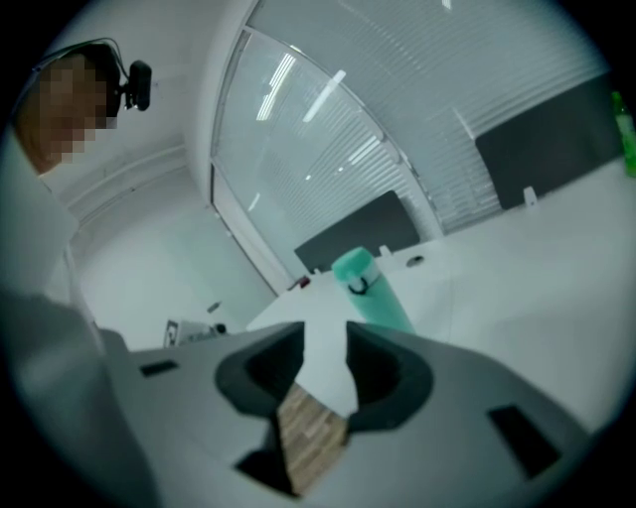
Question: depth of the surface at 309,348
Answer: Somewhere near 0.421 metres.

Question: How far is the surface at 428,291 away from the surface at 346,248?
Answer: Straight line: 0.483 metres.

Question: Is the surface at 455,235 nearer the camera than the surface at 428,291 is?
Answer: no

